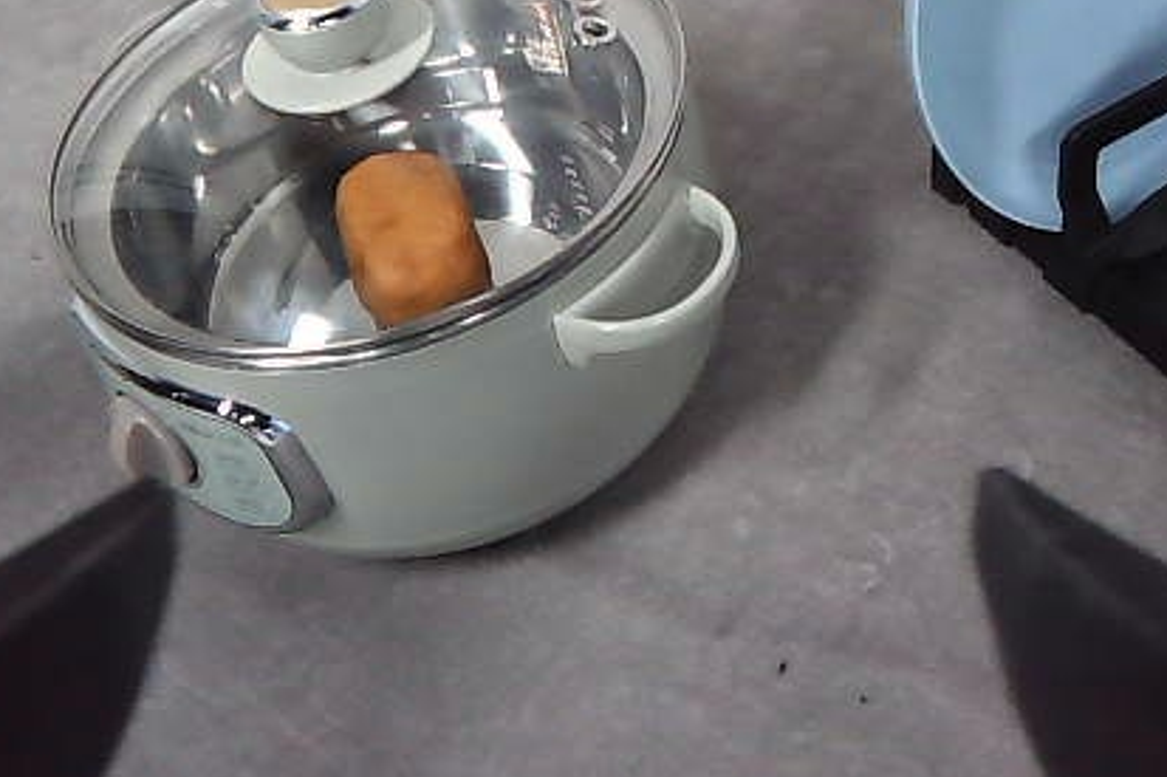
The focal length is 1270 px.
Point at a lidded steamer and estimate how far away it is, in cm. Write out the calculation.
Pixel: (467, 445)
Edges: (81, 327), (702, 156)
Span in the image = √((702 - 81)² + (327 - 156)²) = 644 px
Physical span ≈ 22.5 cm
Depth = focal length × physical span / span in the image = 1270 × 22.5 / 644 = 44.4 cm
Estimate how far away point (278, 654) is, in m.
0.48
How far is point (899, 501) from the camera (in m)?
0.47
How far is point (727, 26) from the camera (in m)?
0.69
